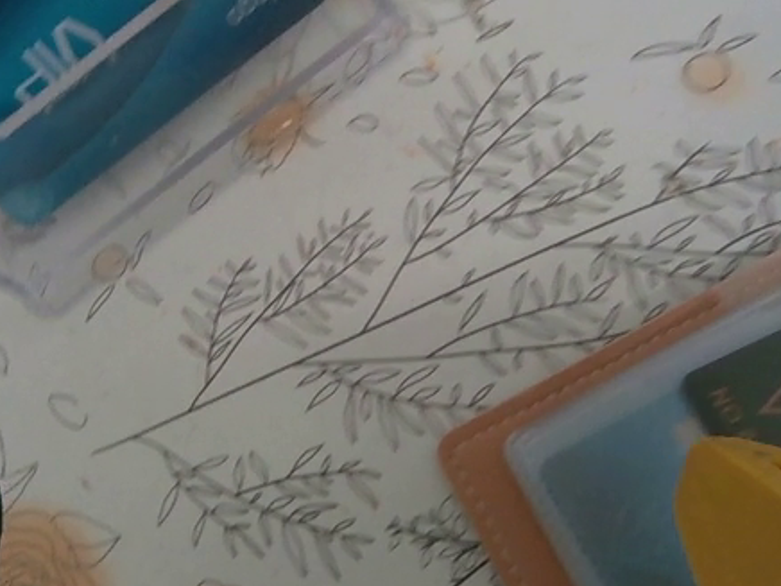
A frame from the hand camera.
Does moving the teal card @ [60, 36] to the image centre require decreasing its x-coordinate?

no

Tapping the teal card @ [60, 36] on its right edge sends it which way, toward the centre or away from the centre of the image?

away from the centre

